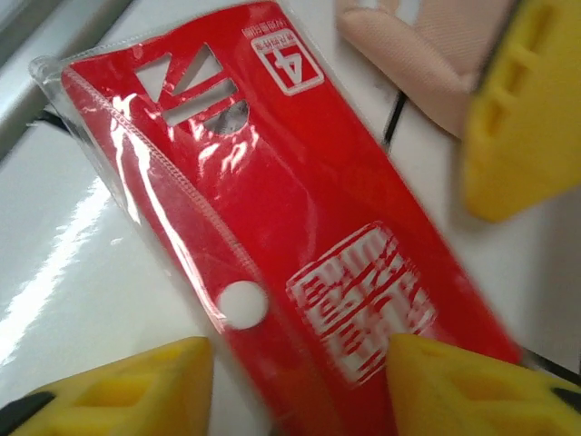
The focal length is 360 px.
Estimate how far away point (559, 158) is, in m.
0.096
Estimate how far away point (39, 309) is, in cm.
8.9
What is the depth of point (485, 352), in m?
0.108
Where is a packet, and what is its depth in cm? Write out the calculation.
Position in the image: (300, 182)
Opposite edges: (183, 275), (378, 144)
Apparent size = sqrt((378 - 183)**2 + (275 - 144)**2) = 235 px
Physical size ~ 7.3 cm
Distance from the camera = focal length * physical size / apparent size = 360 * 7.3 / 235 = 11.2 cm
